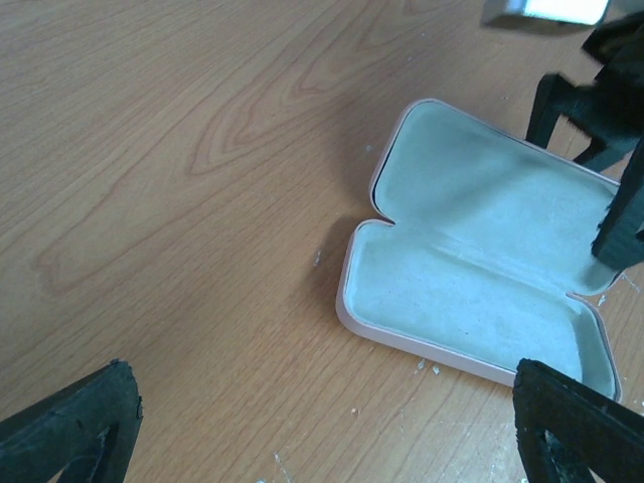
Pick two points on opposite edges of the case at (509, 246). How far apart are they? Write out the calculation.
True size ~ 12.8 cm
Edges: (467, 371), (543, 150)
Size in the image = sqrt((543 - 467)**2 + (371 - 150)**2) = 234 px
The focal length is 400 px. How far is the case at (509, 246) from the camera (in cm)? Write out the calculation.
Distance = focal length * true size / size in the image = 400 * 12.8 / 234 = 21.9 cm
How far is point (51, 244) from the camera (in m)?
0.19
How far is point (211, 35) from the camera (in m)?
0.27
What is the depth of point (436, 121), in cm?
22.1
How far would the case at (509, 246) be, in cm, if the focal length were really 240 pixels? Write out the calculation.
Distance = focal length * true size / size in the image = 240 * 12.8 / 234 = 13.1 cm
